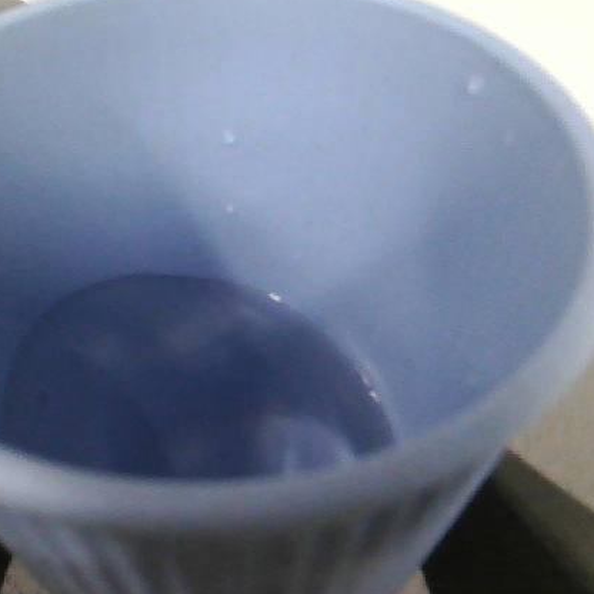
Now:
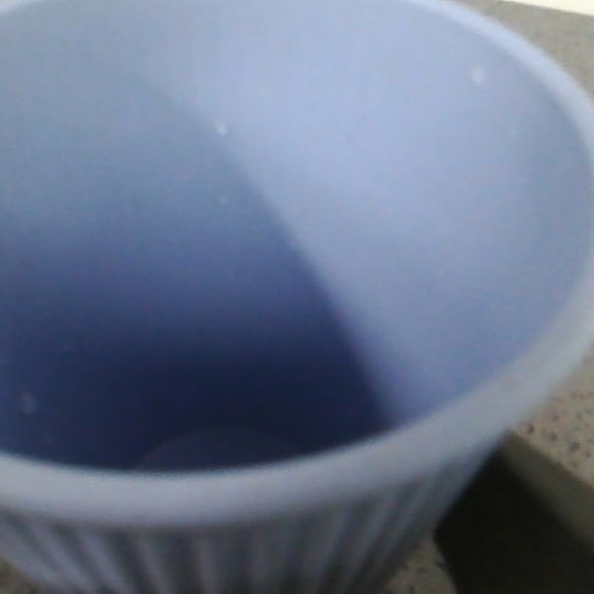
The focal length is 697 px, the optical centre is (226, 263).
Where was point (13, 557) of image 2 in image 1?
on the gripper
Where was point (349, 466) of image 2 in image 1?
moved
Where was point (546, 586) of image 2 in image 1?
on the gripper
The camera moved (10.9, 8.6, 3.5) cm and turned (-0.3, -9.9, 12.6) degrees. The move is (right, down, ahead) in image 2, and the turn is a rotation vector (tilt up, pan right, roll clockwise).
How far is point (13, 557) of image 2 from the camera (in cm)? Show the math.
Same point in image 1: it moves with the camera, so can't triangulate
Estimated depth ~ 6.4 cm
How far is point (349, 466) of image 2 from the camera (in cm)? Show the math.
Same point in image 1: it moved, so can't triangulate
Estimated depth ~ 4.4 cm
